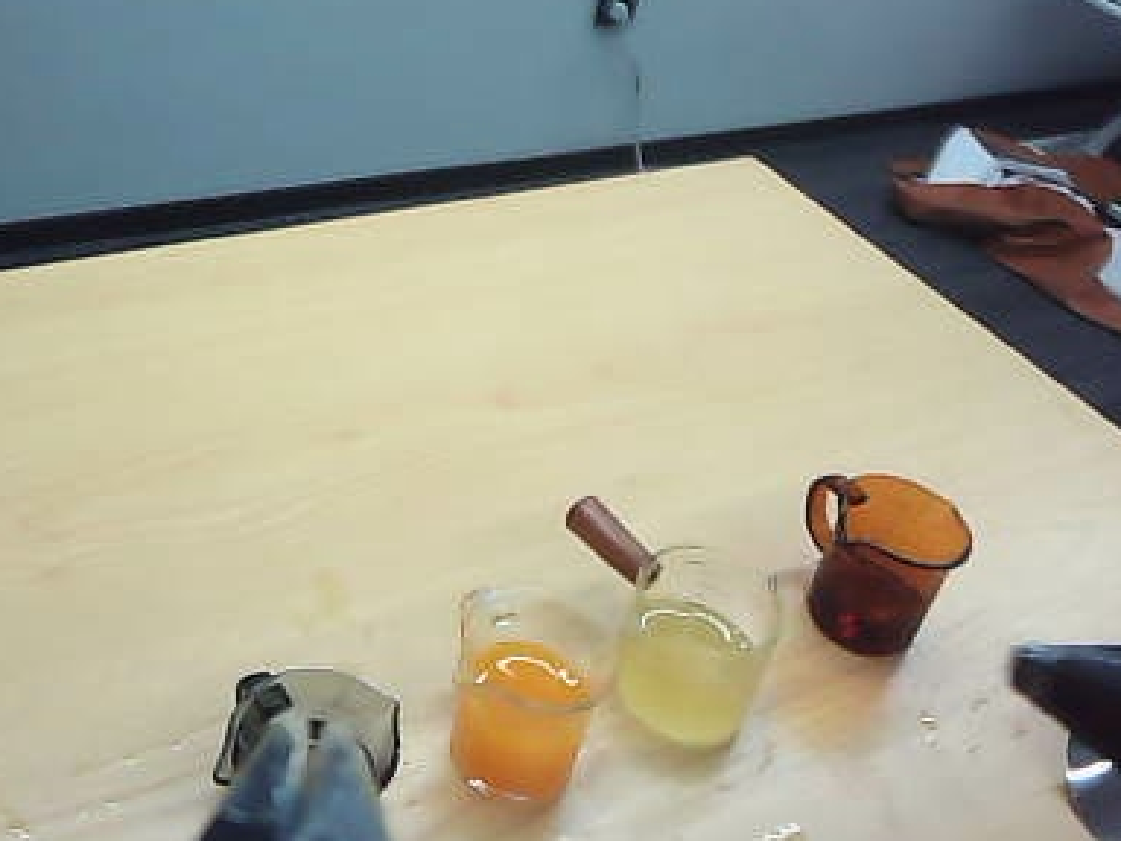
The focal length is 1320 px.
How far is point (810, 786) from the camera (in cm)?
53.8
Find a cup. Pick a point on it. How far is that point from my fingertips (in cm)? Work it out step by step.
Where the fingertips would meet: pixel (298, 797), depth ≈ 9.5 cm
Cup: pixel (891, 538), depth ≈ 60.0 cm
Ahead = object depth − fingertip depth = 60.0 − 9.5 = 50.5 cm
Right of the fingertips ≈ 21.9 cm
Down from the fingertips ≈ 8.5 cm
Total distance = √(ahead² + right² + down²) = √(50.5² + 21.9² + 8.5²) = 55.7 cm
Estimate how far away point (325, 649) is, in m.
0.560
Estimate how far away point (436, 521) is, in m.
0.633
